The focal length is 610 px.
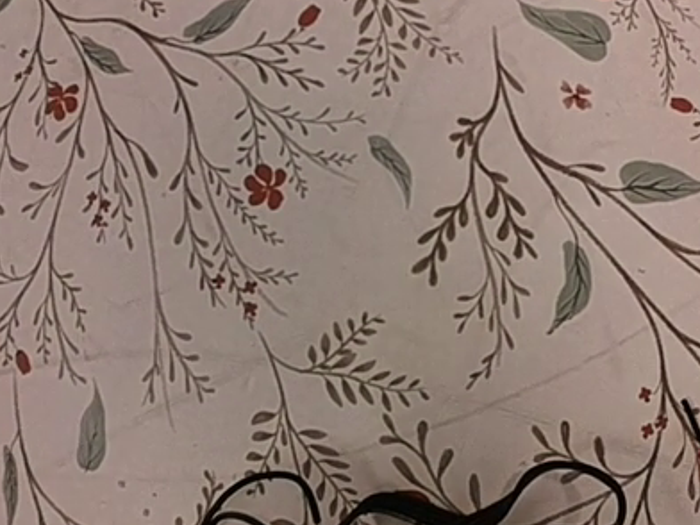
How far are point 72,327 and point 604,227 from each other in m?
0.168

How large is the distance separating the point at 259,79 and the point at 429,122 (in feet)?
0.188

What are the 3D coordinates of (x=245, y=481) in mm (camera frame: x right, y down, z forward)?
(-30, 62, 164)

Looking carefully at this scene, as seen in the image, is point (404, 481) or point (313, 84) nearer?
point (404, 481)

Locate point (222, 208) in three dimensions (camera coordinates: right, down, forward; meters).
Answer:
(-0.039, -0.017, 0.184)

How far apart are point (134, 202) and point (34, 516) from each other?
0.108m

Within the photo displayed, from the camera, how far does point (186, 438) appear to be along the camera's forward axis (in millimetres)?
171

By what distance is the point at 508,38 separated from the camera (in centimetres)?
18.7

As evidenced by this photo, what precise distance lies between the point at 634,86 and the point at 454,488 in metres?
0.139

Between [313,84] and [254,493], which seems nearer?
[254,493]

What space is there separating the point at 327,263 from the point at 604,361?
86 mm

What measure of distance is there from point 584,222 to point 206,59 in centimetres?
13.4

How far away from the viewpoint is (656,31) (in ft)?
0.601

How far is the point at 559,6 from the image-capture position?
0.188 metres

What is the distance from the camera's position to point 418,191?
0.179m

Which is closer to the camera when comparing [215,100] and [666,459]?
[666,459]

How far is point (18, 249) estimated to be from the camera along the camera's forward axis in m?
0.189

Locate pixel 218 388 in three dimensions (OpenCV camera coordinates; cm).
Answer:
(-3.9, 3.7, 17.3)

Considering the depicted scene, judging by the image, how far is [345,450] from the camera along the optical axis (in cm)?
16.6

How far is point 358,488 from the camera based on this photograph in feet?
0.535

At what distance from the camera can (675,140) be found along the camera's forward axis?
0.572 feet
